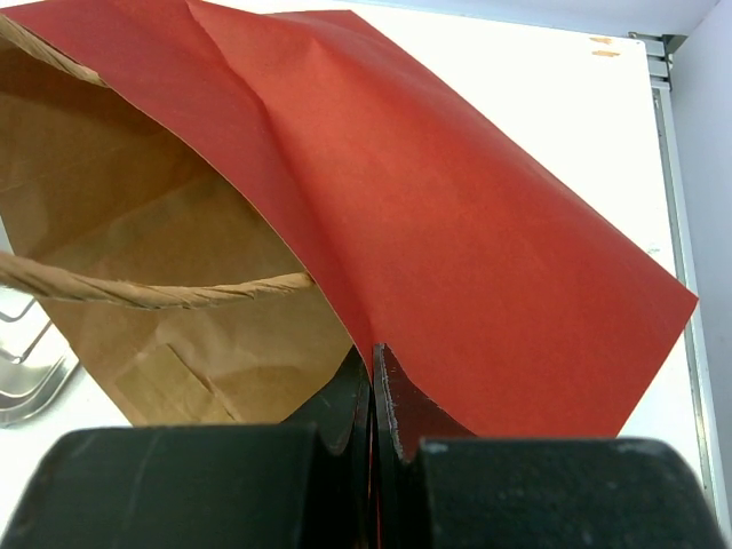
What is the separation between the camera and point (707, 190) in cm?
41.9

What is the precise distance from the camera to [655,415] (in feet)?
1.138

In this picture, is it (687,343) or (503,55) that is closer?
(687,343)

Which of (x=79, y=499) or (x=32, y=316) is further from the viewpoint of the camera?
(x=32, y=316)

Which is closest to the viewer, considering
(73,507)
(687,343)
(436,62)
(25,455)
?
(73,507)

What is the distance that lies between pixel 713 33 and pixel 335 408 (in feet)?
1.855

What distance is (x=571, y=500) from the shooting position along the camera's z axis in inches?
1.23

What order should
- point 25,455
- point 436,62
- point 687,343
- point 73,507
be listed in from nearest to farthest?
point 73,507
point 25,455
point 687,343
point 436,62

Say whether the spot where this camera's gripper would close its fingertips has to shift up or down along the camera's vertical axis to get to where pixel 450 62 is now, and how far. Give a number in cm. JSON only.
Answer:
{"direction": "up", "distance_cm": 24.0}

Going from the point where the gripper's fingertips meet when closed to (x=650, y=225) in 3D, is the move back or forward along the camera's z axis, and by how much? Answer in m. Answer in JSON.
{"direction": "forward", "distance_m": 0.251}

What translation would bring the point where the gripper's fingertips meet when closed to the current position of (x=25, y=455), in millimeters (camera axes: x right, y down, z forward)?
(-245, 105, 164)

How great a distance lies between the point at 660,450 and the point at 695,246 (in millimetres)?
478

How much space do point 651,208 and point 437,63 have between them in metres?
0.248

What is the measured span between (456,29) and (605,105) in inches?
6.77

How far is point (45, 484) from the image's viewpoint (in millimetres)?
31

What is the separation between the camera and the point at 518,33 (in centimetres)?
47.2

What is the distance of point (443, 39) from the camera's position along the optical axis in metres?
0.465

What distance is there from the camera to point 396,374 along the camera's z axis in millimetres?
116

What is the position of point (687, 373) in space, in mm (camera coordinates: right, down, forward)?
(259, 76, 369)

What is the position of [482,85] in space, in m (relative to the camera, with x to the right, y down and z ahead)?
(0.106, -0.195, 0.445)

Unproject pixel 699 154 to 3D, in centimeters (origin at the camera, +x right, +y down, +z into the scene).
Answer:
(31.6, -12.4, 43.4)

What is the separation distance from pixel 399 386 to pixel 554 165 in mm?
373

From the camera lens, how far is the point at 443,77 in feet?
1.467

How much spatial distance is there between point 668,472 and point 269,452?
29 millimetres

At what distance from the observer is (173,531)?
0.029 meters

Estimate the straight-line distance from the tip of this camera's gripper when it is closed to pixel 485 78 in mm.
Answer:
389

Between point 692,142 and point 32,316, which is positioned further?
point 692,142
